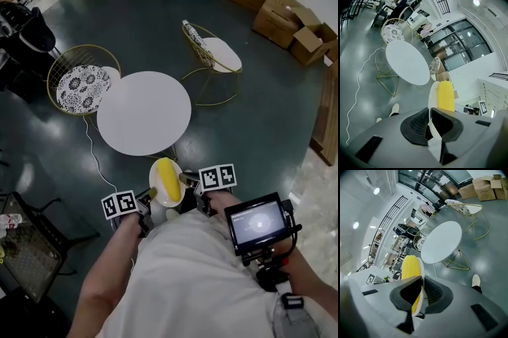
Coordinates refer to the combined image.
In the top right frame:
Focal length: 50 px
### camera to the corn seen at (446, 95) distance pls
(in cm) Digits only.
12.6

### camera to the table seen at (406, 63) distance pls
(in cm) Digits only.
35.5

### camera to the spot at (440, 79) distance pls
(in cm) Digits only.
247.6

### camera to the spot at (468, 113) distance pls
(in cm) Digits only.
12.0

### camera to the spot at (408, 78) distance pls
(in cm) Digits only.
31.7

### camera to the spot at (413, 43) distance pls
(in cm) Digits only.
213.9

